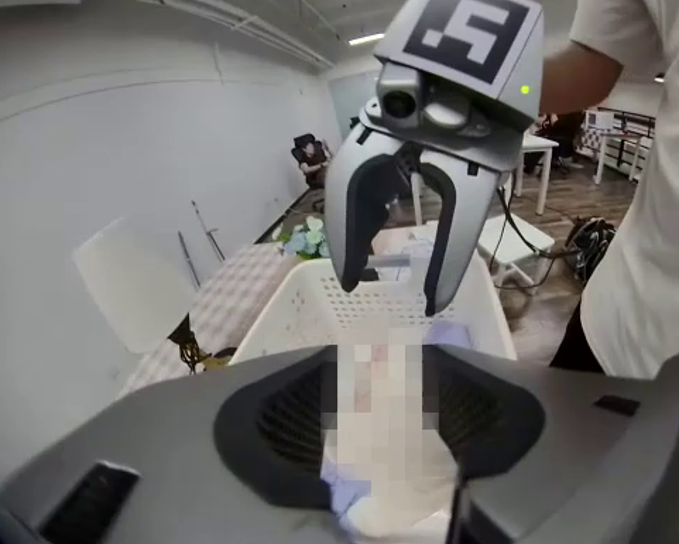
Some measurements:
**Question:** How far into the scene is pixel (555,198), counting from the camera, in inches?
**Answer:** 62.5 inches

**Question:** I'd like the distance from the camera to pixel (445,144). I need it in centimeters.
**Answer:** 9.1 centimeters

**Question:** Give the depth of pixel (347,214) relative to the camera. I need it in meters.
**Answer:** 0.122 meters

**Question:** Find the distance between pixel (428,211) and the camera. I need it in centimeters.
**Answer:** 222.6 centimeters

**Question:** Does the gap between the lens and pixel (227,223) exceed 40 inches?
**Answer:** yes

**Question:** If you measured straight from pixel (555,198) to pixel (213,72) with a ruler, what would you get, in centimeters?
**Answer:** 419.2 centimeters

